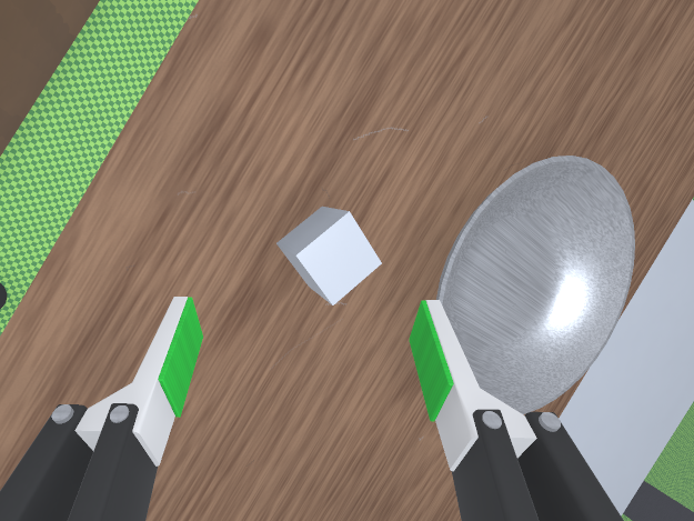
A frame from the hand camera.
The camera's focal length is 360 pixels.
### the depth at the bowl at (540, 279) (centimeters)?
27.7 centimeters

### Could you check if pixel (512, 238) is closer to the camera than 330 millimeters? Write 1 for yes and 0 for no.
1

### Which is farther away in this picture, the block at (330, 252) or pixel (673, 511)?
Pixel (673, 511)

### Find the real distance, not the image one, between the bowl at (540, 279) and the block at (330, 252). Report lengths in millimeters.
186 millimeters

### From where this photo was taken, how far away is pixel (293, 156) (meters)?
0.178 meters

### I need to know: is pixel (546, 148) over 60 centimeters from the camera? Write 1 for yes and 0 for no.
0

